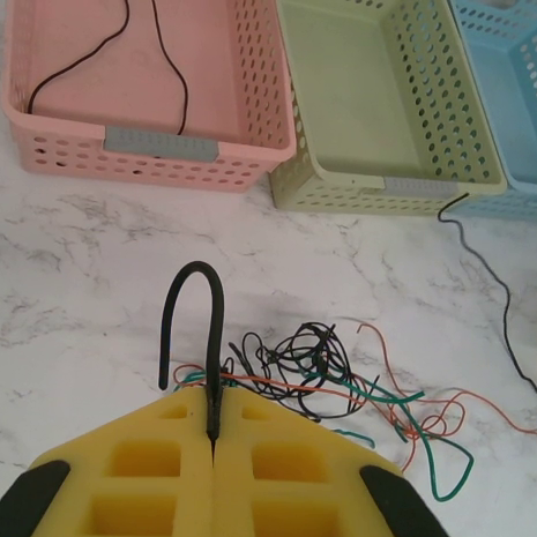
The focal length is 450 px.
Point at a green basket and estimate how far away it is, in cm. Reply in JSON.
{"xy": [395, 139], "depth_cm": 49.8}
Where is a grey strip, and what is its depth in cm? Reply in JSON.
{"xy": [128, 141], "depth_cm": 30.3}
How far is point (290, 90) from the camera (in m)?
0.360
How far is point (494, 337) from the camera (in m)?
0.458
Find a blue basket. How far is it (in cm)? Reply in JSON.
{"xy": [524, 46], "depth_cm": 60.1}
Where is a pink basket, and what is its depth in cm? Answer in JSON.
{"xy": [229, 39], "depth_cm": 46.5}
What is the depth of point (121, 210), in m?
0.374
